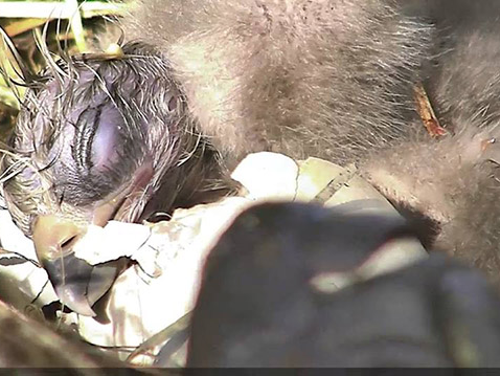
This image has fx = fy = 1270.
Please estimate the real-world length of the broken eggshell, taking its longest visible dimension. 2.5 in
